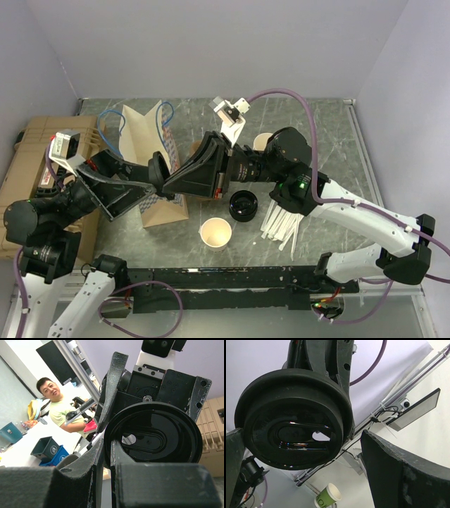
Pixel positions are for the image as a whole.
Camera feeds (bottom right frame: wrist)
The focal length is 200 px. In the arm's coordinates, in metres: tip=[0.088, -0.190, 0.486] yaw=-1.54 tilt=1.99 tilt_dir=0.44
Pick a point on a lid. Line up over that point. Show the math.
Lid: pixel (294, 422)
Where the gripper would land: (302, 432)
Offset right in the image ≈ -0.012 m
Offset up in the image ≈ -0.016 m (measured parallel to the ground, though from here the point appears above the landing spot)
Image right, in the arm's axes = (cos(yaw), sin(yaw)) = (cos(-1.54), sin(-1.54)) = (0.031, -1.000)
Image up, in the arm's axes = (-sin(yaw), cos(yaw)) = (1.000, 0.031)
Move = offset right * image right + offset up * image up = -0.012 * (0.031, -1.000) + (-0.016) * (1.000, 0.031) = (-0.016, 0.012) m
Target = tip + move = (0.088, -0.190) + (-0.016, 0.012) = (0.072, -0.178) m
Length of the move = sqrt((-0.016)^2 + 0.012^2) = 0.02000 m
Lined up already (within 0.02 m)? 0.02000 >= 0.02, so no
